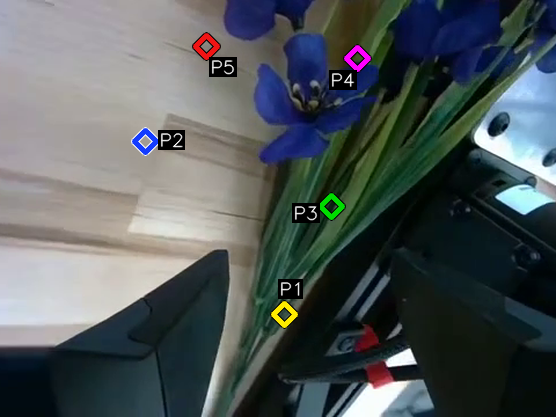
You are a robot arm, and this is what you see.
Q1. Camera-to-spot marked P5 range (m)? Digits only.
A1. 0.103

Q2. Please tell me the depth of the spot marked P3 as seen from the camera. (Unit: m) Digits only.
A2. 0.130

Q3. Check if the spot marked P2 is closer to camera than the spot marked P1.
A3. Yes.

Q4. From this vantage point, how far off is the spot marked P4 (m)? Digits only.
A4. 0.113

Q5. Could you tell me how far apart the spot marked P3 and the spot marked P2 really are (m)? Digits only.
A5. 0.064

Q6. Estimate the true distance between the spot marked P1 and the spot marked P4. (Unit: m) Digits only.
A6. 0.105

